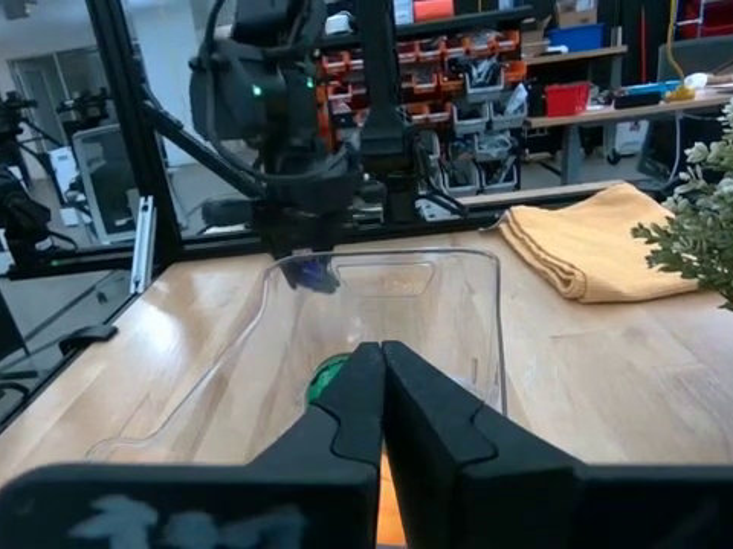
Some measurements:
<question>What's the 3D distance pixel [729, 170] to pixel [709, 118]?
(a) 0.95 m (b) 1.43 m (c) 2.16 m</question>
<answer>c</answer>
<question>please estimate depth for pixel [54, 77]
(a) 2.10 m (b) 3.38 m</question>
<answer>b</answer>
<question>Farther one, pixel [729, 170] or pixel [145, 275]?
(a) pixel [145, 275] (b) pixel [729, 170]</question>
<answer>a</answer>
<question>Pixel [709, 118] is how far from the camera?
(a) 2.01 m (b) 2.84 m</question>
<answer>a</answer>
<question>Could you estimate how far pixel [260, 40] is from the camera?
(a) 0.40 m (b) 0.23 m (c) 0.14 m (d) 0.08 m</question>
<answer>a</answer>
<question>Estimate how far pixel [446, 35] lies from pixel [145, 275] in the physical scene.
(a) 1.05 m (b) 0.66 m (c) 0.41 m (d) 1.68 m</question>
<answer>d</answer>
